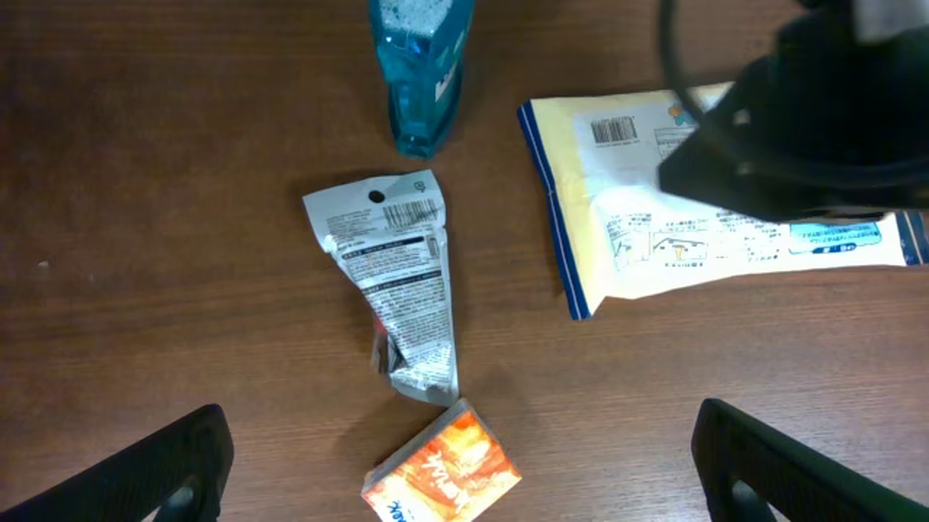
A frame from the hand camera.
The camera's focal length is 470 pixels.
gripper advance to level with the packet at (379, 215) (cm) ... 18.1
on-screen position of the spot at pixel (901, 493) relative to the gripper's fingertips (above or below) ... below
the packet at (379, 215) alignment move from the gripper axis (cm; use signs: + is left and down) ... (4.8, 2.2)
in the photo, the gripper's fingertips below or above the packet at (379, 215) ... below
